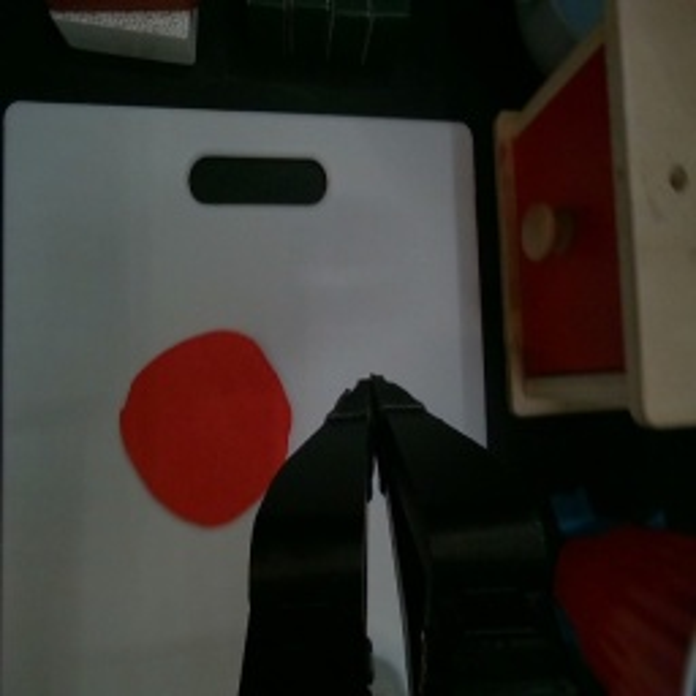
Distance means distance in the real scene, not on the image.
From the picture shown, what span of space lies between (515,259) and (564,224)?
5.2 centimetres

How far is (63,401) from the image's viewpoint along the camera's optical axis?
250 mm

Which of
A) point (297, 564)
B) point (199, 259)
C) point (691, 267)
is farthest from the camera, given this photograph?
point (199, 259)

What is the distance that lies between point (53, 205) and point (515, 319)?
297 millimetres

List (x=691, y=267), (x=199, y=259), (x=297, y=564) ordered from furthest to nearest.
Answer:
(x=199, y=259) → (x=691, y=267) → (x=297, y=564)

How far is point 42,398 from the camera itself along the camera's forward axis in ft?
0.817

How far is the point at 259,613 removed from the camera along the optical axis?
0.070 meters

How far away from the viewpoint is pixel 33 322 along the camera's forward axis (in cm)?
25.2

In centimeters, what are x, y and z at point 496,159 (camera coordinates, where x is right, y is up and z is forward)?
(10.2, 9.8, 29.2)

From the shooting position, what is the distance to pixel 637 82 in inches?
7.62

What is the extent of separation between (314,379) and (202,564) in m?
0.106

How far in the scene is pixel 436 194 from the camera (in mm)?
293

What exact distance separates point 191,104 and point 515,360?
24.4 centimetres

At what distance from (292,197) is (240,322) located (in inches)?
2.73

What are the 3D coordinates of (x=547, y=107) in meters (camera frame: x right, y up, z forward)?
(0.119, 0.107, 0.250)

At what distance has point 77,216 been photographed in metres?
0.261

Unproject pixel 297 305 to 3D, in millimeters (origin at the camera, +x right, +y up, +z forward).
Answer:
(-32, 20, 274)

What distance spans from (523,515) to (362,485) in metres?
0.029

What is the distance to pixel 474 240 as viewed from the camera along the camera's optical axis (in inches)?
11.53

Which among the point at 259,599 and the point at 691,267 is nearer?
the point at 259,599

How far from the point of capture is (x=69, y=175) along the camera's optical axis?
26.2 centimetres

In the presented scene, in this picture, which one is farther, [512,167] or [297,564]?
[512,167]

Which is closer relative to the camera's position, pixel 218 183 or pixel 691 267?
pixel 691 267
